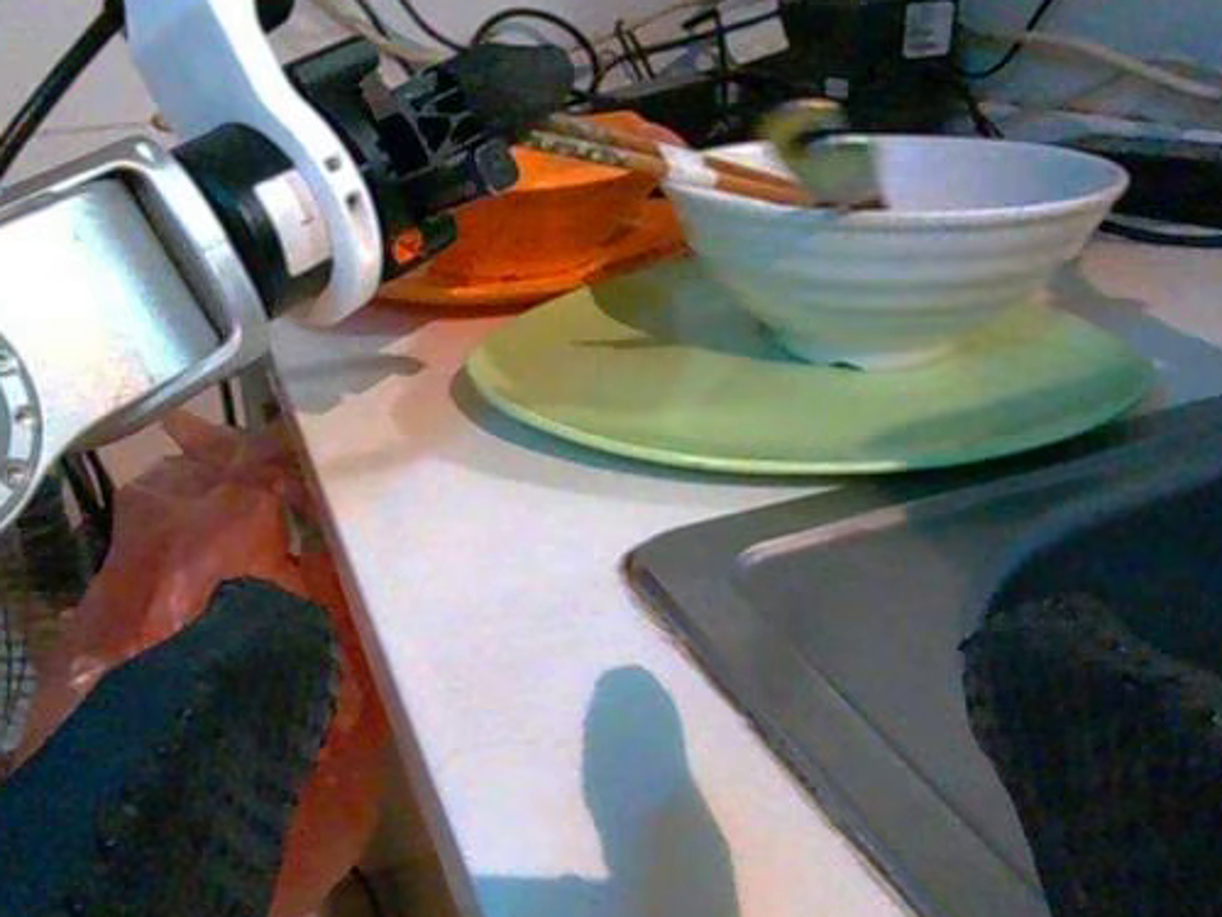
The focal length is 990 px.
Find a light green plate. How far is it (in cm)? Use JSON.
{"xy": [646, 368], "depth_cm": 35.7}
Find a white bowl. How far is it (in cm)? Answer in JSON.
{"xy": [868, 289], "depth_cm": 31.1}
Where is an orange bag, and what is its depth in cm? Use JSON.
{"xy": [216, 514], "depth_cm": 47.3}
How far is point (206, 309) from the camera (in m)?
0.25
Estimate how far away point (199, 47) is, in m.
0.25
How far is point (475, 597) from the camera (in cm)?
25.3
